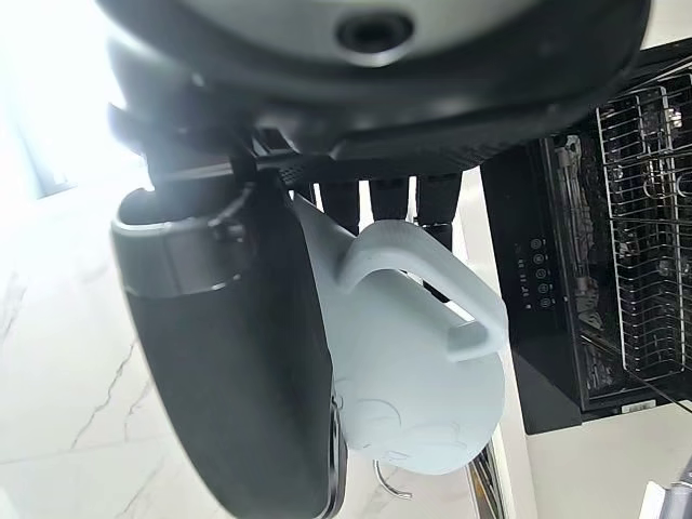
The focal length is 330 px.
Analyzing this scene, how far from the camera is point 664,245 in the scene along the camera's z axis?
1.515 ft

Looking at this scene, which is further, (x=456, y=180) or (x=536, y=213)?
(x=536, y=213)

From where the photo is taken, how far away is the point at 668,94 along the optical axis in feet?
1.347

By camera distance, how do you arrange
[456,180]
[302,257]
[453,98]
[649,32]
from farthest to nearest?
[649,32] → [456,180] → [302,257] → [453,98]

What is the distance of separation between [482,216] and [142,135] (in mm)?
457

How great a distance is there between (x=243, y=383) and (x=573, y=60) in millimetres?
77

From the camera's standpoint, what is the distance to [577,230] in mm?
474

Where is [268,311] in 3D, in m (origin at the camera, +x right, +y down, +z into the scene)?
(-0.014, 0.008, 0.060)

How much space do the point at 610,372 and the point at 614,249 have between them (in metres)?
0.197

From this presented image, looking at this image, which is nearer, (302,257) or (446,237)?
(302,257)

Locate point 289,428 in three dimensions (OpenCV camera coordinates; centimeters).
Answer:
(-1.2, 3.3, 6.8)

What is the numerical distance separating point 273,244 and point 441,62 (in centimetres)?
3.9

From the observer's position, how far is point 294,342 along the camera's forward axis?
0.066 m

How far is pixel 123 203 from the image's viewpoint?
0.057 metres

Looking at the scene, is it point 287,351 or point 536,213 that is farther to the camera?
point 536,213

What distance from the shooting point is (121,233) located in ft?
0.173

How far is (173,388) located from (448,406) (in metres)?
0.095

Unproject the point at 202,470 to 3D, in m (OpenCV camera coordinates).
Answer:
(-0.029, 0.041, 0.066)

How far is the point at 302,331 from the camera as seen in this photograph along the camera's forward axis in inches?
2.70

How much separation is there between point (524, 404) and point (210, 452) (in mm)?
586

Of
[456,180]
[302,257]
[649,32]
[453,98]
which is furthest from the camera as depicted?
[649,32]

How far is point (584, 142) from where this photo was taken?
45.2cm

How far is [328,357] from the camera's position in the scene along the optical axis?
0.084 metres
